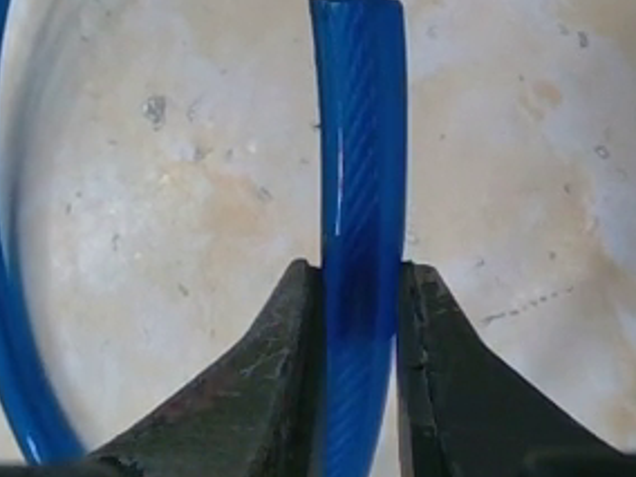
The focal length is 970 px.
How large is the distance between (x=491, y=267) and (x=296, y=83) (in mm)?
66

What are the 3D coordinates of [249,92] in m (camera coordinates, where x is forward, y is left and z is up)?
(0.239, 0.016, 0.036)

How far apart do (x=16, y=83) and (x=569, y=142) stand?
18.1cm

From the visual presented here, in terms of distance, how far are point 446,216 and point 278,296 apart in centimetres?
8.4

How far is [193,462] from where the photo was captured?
78 mm

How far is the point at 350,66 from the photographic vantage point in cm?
12.8

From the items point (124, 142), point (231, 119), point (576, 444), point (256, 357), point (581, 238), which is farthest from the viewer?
point (124, 142)

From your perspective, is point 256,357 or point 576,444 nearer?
point 576,444

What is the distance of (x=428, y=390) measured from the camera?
0.095m

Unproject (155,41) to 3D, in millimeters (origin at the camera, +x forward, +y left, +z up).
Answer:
(259, 43, 53)

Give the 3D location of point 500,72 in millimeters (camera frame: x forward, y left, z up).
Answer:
(195, -38, 34)

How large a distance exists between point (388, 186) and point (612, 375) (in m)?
0.076

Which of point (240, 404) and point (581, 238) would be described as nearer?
point (240, 404)

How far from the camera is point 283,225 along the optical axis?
0.235 m

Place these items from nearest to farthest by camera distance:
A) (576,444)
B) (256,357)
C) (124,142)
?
1. (576,444)
2. (256,357)
3. (124,142)

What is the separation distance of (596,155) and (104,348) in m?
0.157

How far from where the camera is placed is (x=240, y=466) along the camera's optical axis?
76 mm

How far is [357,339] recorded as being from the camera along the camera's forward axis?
0.145 metres

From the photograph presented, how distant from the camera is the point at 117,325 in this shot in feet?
0.909

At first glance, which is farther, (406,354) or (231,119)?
(231,119)

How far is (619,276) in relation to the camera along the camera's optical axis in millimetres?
183

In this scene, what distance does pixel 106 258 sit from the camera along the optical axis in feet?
0.912

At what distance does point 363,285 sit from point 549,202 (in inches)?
2.56
